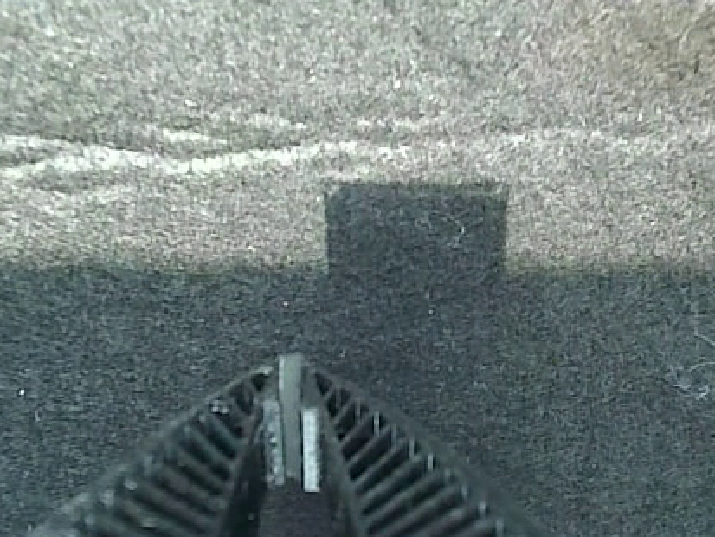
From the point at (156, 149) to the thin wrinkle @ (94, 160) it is 1.3 cm.
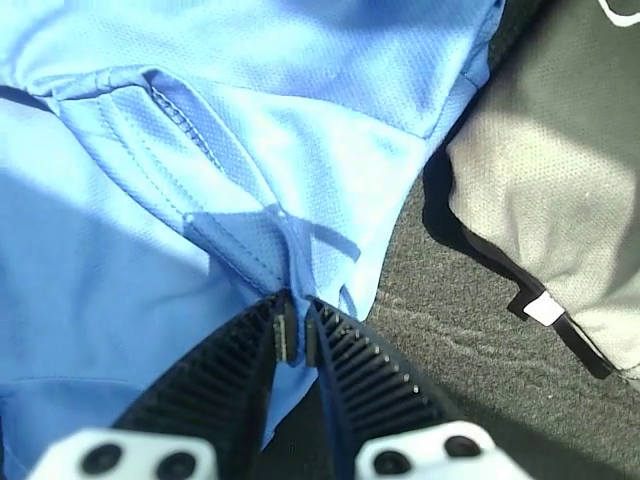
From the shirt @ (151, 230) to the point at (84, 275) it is 3.5 cm.
